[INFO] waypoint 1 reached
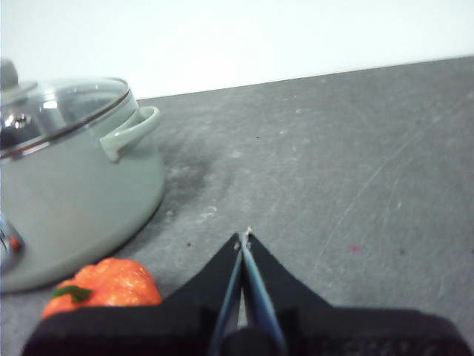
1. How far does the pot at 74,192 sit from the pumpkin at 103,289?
About 0.095m apart.
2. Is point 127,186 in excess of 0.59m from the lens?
no
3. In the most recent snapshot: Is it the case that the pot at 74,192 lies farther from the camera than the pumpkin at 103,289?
yes
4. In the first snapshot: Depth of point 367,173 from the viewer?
Roughly 0.379m from the viewpoint.
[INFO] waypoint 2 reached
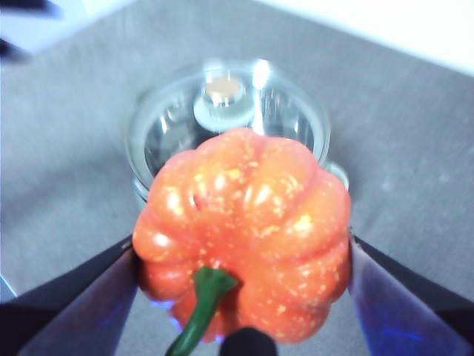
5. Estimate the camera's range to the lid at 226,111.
Roughly 0.361m from the viewpoint.
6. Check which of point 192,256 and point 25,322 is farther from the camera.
I'd go with point 192,256.
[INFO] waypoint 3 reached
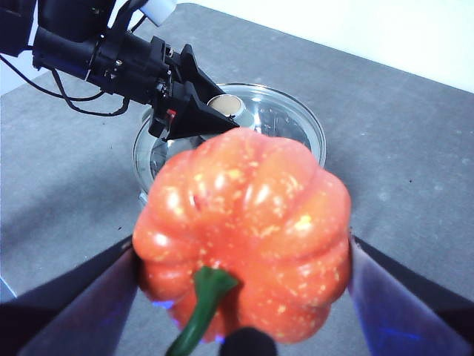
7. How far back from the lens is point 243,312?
The depth is 0.101m.
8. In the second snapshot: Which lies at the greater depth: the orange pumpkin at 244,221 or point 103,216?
My answer is point 103,216.
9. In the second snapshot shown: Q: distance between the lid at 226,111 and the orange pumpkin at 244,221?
About 0.271m apart.
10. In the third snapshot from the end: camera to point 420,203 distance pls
0.319m.
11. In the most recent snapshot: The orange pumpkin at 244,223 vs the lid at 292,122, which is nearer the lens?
The orange pumpkin, I think.
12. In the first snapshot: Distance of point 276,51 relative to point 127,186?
Just about 0.533m.
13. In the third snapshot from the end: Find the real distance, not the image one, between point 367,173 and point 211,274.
Approximately 0.324m.
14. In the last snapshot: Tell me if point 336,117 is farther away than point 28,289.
yes
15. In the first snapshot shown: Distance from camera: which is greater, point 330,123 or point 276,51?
Point 276,51 is deeper.
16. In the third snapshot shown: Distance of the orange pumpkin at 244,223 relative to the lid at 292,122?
0.389m
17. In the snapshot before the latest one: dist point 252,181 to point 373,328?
I'd say 0.066m.
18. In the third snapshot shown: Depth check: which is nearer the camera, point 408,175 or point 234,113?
Point 234,113 is nearer.
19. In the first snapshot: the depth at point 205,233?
I'd estimate 0.347m.
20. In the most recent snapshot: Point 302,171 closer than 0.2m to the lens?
yes
